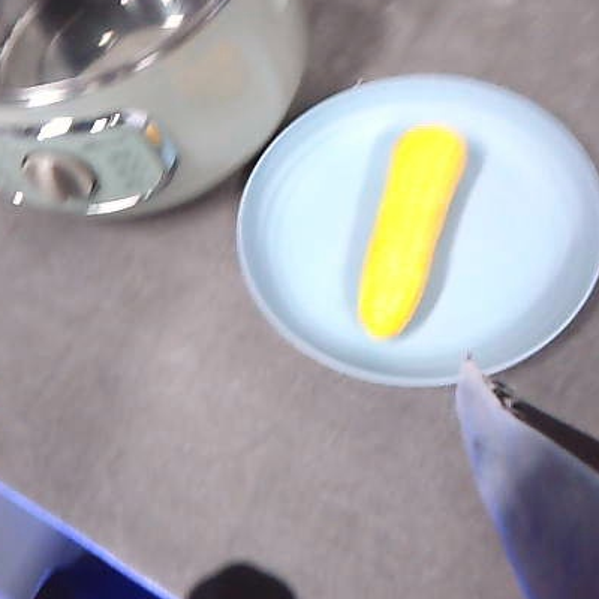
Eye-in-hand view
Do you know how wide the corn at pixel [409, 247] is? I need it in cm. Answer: 3.6 centimeters
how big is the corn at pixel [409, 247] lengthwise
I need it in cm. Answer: 12.8 centimeters
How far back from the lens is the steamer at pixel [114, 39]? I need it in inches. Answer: 19.5 inches
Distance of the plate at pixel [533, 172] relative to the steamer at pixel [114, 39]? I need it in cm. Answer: 30.2 centimeters
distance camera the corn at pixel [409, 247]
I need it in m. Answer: 0.364 meters
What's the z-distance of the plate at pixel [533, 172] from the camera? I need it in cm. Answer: 39.9 centimeters
